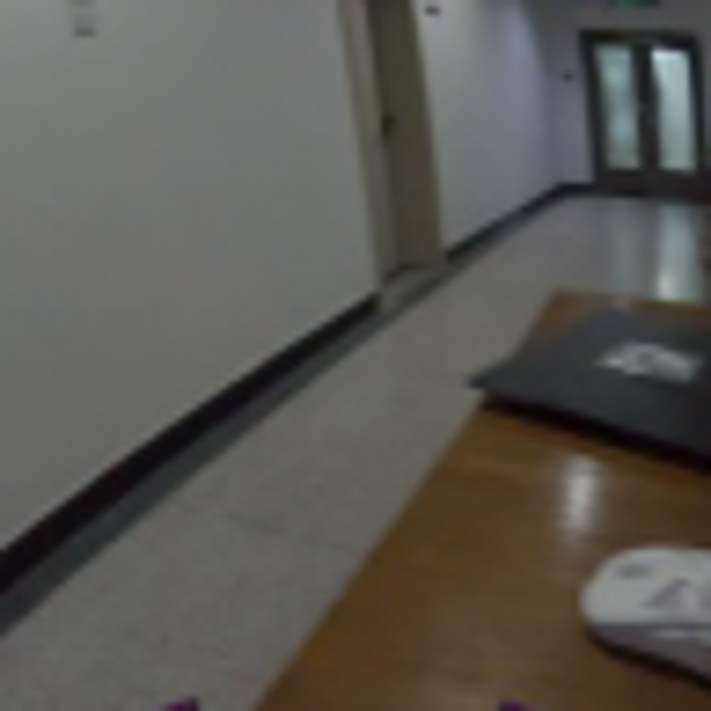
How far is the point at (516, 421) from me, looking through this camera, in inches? 20.3 in
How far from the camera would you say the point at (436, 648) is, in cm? 29.6 cm
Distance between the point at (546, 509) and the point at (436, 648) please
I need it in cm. 14.0 cm
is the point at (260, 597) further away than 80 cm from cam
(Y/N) Y
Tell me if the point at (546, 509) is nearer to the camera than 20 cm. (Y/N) N
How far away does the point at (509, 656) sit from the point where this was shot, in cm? 28.5 cm
